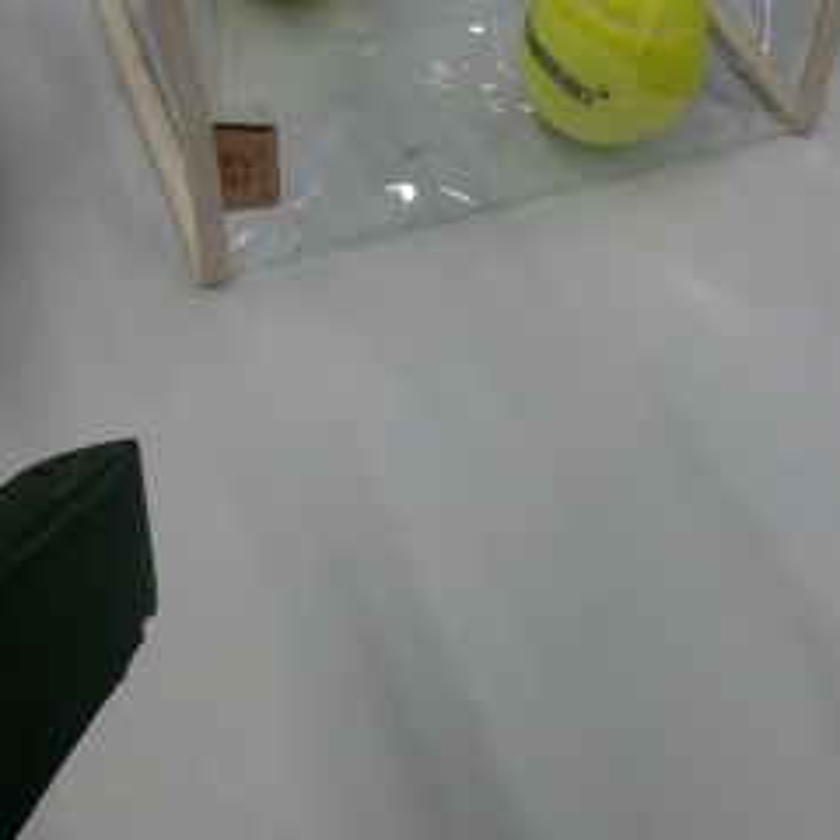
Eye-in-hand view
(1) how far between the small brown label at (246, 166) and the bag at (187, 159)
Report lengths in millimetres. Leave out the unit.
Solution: 17
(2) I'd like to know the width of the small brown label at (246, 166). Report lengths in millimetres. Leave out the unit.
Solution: 16
